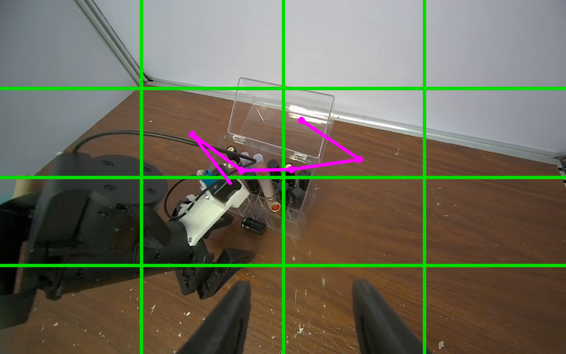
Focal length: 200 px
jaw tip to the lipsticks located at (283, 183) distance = 9.7 inches.
